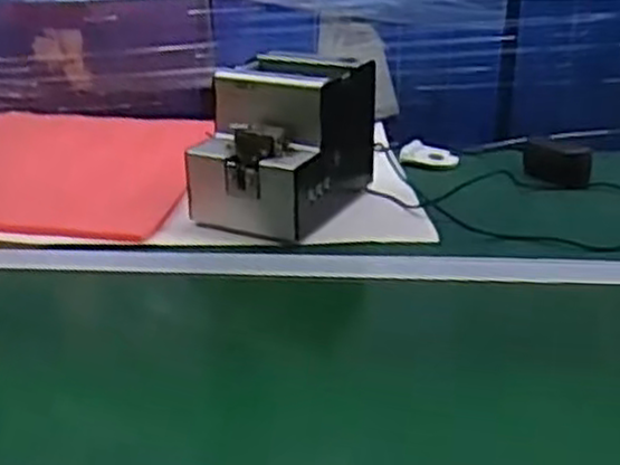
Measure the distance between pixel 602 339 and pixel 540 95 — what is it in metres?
0.385

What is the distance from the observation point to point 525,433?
4.229 feet

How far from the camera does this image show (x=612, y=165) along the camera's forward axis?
3.903ft

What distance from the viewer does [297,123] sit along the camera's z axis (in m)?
0.810

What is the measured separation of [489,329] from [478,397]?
10.8 centimetres

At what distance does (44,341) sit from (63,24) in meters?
0.544

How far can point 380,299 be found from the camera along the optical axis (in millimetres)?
1279

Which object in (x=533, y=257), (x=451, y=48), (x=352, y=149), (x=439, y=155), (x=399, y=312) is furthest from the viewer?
(x=399, y=312)

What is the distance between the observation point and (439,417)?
1.279 metres

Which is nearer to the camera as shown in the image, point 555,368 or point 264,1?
point 264,1

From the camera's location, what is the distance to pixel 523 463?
1290mm

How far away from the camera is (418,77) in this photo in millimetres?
1151

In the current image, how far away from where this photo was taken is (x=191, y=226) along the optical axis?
82.5 cm

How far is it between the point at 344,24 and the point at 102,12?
13.06 inches

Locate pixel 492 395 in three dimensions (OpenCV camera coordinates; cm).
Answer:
(28.1, 25.1, 128.4)

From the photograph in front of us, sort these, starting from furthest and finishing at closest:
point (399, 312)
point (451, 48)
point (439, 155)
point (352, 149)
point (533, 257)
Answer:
1. point (399, 312)
2. point (451, 48)
3. point (439, 155)
4. point (352, 149)
5. point (533, 257)

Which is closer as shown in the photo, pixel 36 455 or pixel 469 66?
pixel 469 66

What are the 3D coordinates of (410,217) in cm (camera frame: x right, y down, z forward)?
(10.4, -1.6, 86.2)

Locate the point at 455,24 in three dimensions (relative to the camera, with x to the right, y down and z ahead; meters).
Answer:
(0.196, -0.282, 1.125)

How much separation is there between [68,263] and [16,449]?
703 millimetres

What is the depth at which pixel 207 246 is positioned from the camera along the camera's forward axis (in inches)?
32.15

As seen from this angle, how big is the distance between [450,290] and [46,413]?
0.716 meters

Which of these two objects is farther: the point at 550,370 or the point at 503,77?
the point at 550,370
